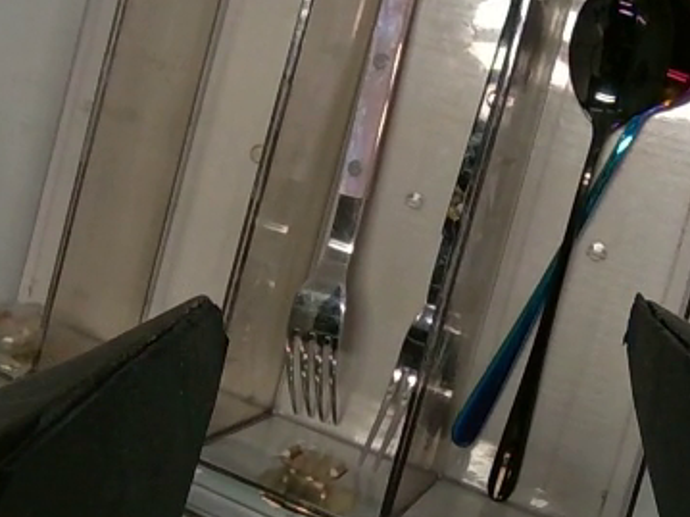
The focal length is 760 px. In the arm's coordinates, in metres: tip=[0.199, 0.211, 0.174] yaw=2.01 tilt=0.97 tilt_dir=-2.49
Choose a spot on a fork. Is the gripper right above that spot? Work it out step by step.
Fork: pixel (316, 314)
Where the gripper would land: (559, 295)
Error right in the picture ≈ -0.100 m
Error up in the picture ≈ -0.009 m
Picture right, in the arm's axes = (cos(yaw), sin(yaw)) = (cos(2.01), sin(2.01)) = (-0.425, 0.905)
Picture up, in the arm's axes = (-sin(yaw), cos(yaw)) = (-0.905, -0.425)
Move = error right × picture right + error up × picture up = -0.100 × (-0.425, 0.905) + (-0.009) × (-0.905, -0.425) = (0.051, -0.087) m
Goal = tip + move = (0.199, 0.211) + (0.051, -0.087) = (0.250, 0.124) m
Distance to move = √(0.051² + (-0.087)²) = 0.101 m
Lined up (within 0.02 m)? 0.101 ≥ 0.02, so no
